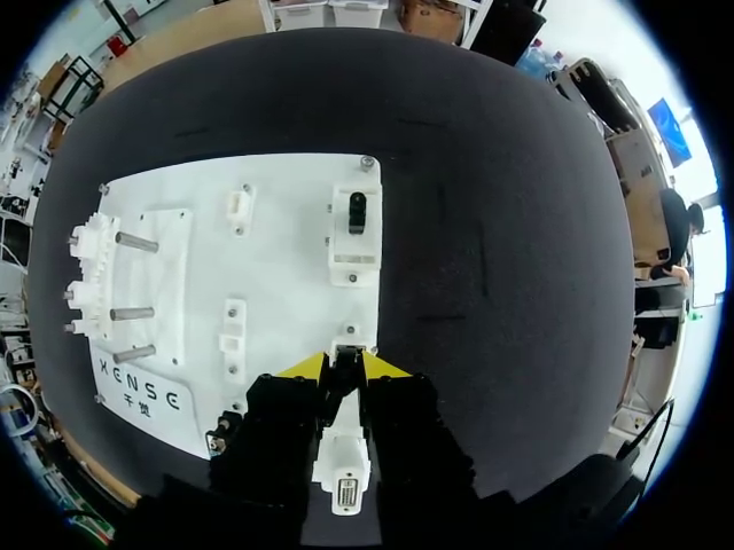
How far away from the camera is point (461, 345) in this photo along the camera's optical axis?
16.2 centimetres

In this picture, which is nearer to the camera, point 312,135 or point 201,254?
point 201,254

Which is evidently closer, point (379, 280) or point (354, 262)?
point (354, 262)

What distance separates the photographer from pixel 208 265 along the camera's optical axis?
0.15 meters

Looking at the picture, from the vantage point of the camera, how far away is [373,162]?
0.15 m

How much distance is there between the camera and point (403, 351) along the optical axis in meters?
0.16

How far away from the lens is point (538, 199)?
179 mm

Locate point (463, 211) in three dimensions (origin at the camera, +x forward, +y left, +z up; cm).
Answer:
(17.2, -8.6, 4.4)

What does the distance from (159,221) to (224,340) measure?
0.351 feet

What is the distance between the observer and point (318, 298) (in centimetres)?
15.0

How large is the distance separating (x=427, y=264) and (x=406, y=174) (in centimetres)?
6.9

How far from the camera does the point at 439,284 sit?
0.542 ft

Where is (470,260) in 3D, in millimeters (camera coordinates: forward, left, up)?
(168, -88, 5)

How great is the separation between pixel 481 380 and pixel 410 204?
5.91 inches

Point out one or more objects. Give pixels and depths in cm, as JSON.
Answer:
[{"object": "white multi-pin plug", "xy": [344, 463], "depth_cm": 9.0}]

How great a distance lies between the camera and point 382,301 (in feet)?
0.53

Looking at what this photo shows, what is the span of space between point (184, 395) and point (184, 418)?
2.4cm
